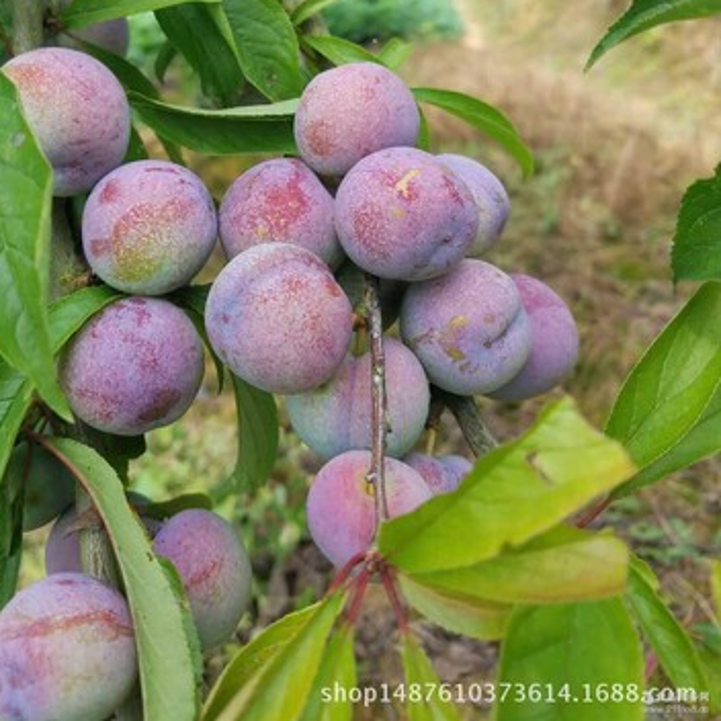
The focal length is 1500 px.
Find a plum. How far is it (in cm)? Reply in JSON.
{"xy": [279, 318], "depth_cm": 47.8}
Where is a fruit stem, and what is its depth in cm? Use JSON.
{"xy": [377, 398], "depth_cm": 46.7}
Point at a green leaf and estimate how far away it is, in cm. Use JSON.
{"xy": [509, 496], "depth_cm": 39.0}
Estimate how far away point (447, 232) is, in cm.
50.0
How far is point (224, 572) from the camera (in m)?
0.53
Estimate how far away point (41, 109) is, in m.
0.52
